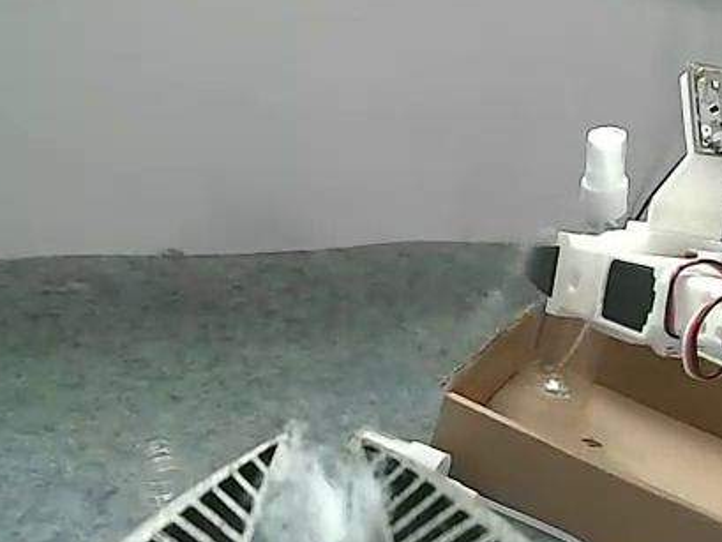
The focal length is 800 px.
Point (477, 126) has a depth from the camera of 58.3 cm.
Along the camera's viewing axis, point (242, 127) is 49.4 cm out.
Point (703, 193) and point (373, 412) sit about 17.8 cm from each other.
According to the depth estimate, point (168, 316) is 43.6 cm from the camera.
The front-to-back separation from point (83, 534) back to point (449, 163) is 30.4 cm.
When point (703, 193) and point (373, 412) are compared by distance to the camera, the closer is point (703, 193).
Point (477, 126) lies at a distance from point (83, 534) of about 40.5 cm.
